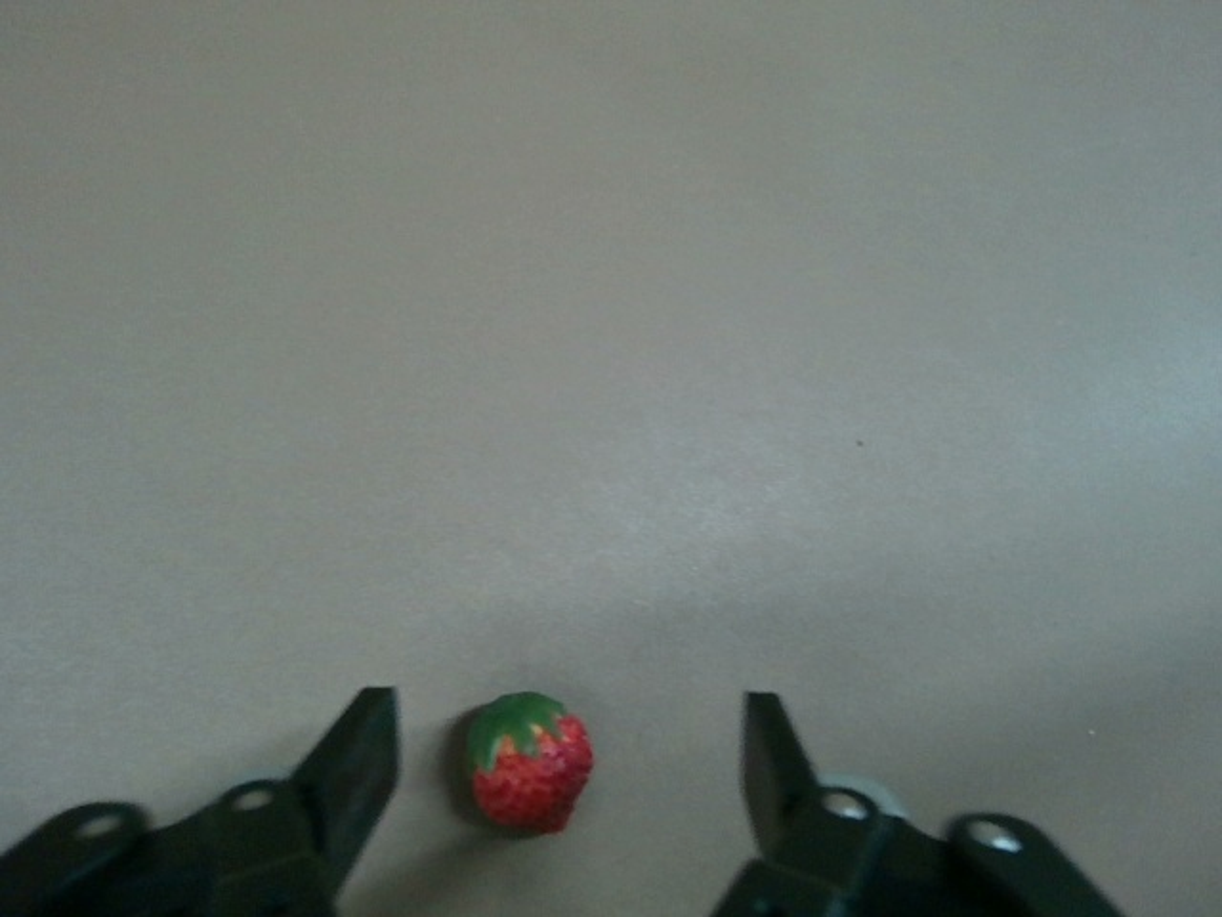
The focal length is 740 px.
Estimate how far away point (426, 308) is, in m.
0.23
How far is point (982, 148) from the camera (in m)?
0.34
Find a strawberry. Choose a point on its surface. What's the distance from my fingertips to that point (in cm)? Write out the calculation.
Where the fingertips would meet: at (570, 746), depth ≈ 16.4 cm
Strawberry: at (527, 746), depth ≈ 17.6 cm
Ahead = object depth - fingertip depth = 17.6 - 16.4 = 1.2 cm
Right of the fingertips ≈ -1.1 cm
Down from the fingertips ≈ 0.4 cm
Straight-line distance = sqrt(ahead^2 + right^2 + down^2) = sqrt(1.2^2 + (-1.1)^2 + 0.4^2) = 1.7 cm
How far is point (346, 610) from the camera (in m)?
0.20
